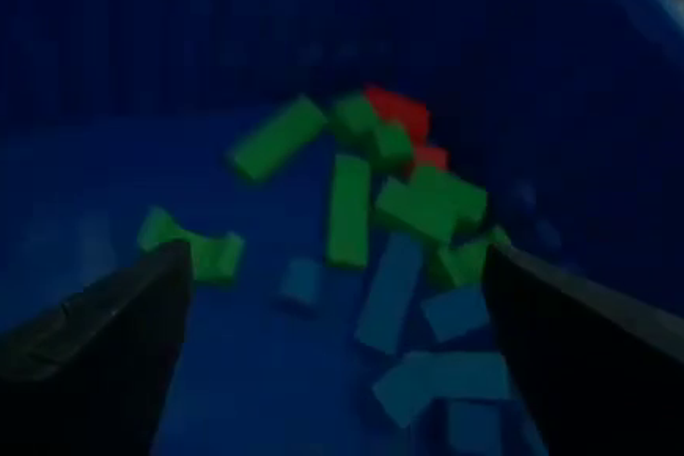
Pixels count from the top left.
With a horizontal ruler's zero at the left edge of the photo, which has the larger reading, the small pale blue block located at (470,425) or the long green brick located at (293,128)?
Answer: The small pale blue block
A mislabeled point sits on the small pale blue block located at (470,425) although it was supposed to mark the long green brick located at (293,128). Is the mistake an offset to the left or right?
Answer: Right
